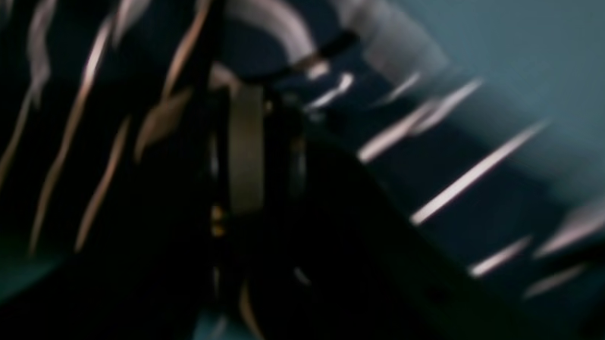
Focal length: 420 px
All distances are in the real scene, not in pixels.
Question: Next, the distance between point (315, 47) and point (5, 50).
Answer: A straight line from point (315, 47) to point (5, 50) would be 15.4 cm long.

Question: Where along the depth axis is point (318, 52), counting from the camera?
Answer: The depth of point (318, 52) is 17.2 cm.

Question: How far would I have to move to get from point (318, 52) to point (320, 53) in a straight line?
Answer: The real-world distance between point (318, 52) and point (320, 53) is approximately 0.1 cm.

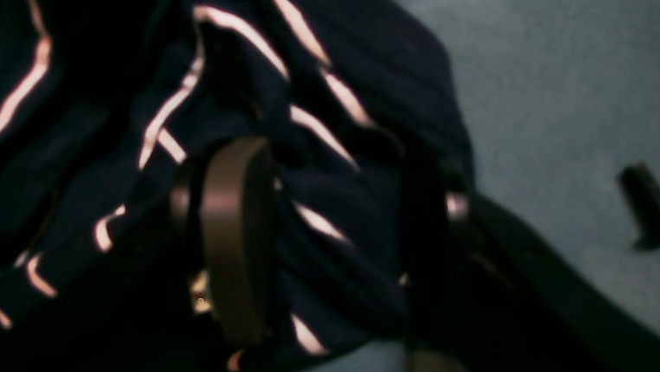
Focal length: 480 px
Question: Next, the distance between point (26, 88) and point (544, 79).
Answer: A straight line from point (26, 88) to point (544, 79) would be 13.2 cm long.

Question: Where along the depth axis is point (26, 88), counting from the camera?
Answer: The depth of point (26, 88) is 12.6 cm.

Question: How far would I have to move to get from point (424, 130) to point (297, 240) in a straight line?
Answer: The real-world distance between point (424, 130) and point (297, 240) is approximately 3.7 cm.

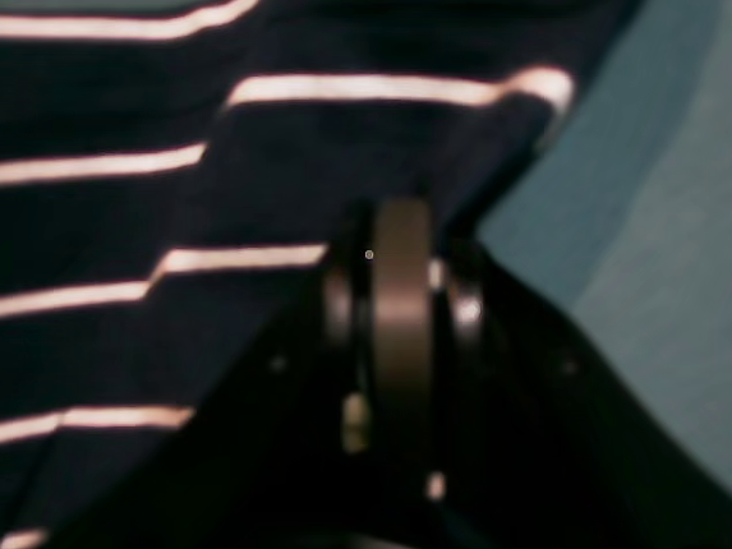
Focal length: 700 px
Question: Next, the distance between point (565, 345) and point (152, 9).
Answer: A straight line from point (565, 345) to point (152, 9) would be 11.8 cm long.

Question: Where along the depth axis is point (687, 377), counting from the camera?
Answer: The depth of point (687, 377) is 9.6 cm.

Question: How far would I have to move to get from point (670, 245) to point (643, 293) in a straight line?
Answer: The real-world distance between point (670, 245) and point (643, 293) is approximately 0.8 cm.

